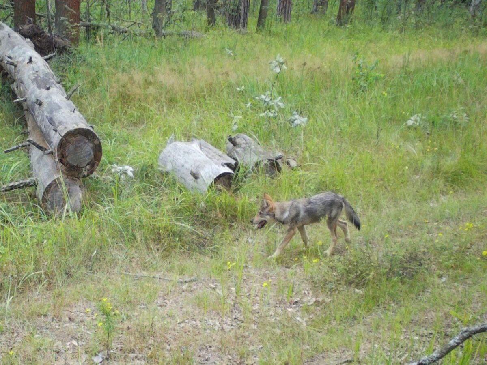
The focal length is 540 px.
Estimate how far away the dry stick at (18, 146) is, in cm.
772.3
